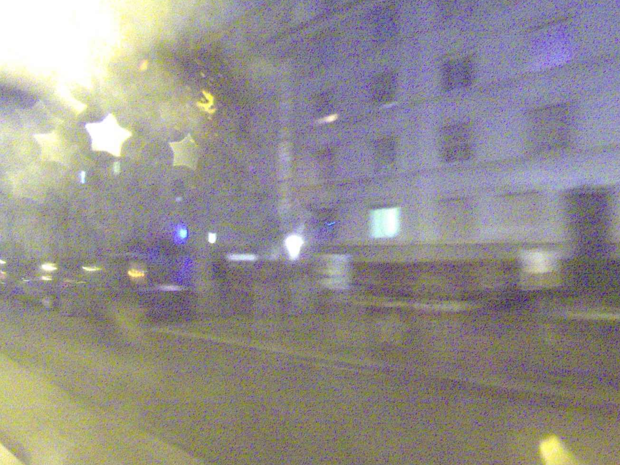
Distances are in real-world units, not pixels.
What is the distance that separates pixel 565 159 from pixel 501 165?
225cm

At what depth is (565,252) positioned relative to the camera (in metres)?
16.4

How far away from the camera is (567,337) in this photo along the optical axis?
965 centimetres

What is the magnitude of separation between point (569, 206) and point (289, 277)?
10.2m

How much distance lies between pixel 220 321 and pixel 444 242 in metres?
11.4

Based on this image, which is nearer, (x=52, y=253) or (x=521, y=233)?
(x=521, y=233)

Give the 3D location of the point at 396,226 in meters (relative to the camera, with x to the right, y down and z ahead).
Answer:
(3.90, -0.27, 21.20)

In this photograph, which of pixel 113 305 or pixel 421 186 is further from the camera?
pixel 421 186

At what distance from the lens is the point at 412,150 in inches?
819

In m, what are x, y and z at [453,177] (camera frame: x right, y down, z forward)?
(5.90, -2.21, 19.40)

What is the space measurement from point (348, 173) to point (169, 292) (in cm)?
1437

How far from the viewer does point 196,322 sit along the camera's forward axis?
11.8 m

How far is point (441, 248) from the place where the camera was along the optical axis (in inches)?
769

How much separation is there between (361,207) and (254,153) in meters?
8.81

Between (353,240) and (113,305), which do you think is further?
(353,240)

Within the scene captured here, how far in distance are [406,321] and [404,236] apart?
1061 centimetres

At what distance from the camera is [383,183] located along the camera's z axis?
71.5 ft

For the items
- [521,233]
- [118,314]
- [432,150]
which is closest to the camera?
[118,314]

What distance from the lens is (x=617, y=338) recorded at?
25.0ft

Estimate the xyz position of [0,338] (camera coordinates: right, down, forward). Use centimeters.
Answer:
(-596, 200, 935)

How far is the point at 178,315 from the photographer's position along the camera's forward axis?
34.6 feet

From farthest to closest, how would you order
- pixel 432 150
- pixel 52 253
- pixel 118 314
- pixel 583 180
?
pixel 52 253 → pixel 432 150 → pixel 583 180 → pixel 118 314

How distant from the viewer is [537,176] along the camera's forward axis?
17.1 metres
